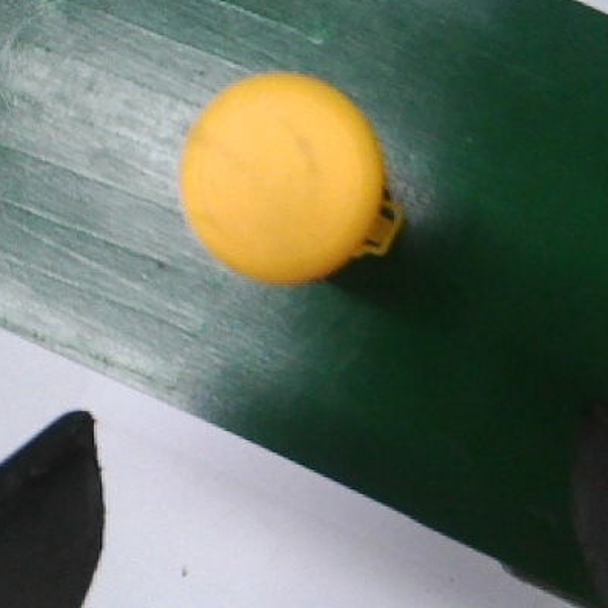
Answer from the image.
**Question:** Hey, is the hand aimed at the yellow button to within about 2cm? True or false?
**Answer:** false

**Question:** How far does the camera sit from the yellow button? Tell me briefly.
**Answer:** In camera coordinates, the yellow button has a depth of 10.4cm.

